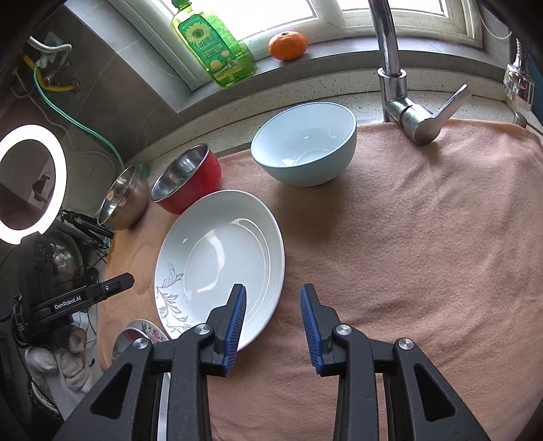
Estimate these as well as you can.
> Now find how far the spot at pixel column 149, row 170 is from the spot at pixel column 300, row 77. [mm]
488mm
> Is the spot at pixel column 132, row 259 located more distant from the camera compared to the spot at pixel column 108, row 138? (yes/no)
no
> between the spot at pixel column 290, row 148 and the spot at pixel column 149, row 170 which is further from camera
the spot at pixel column 149, row 170
